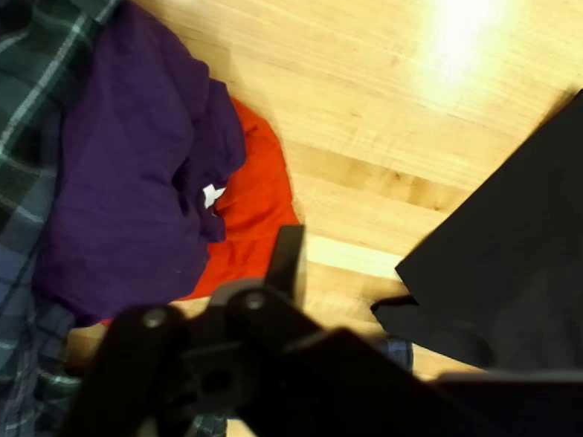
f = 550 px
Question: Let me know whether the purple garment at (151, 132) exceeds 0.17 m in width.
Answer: Nope.

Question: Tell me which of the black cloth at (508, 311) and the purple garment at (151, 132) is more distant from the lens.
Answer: The black cloth, it's more distant.

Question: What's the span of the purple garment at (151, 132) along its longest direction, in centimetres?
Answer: Looks like 19.8 cm.

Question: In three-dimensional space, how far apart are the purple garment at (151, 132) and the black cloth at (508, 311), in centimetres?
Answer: Close to 34.1 cm.

